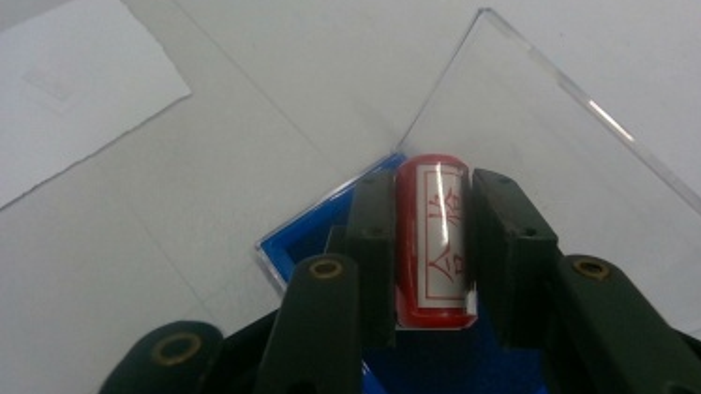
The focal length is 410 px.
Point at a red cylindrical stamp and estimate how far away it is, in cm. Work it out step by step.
Pixel: (432, 181)
Edges: (435, 154), (435, 327)
Span in the image = 327 - 154 = 173 px
Actual span ~ 3.8 cm
Depth = focal length * actual span / span in the image = 410 * 3.8 / 173 = 9.0 cm
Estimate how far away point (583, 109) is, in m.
0.254
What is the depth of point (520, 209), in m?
0.083
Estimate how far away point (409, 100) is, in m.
0.245
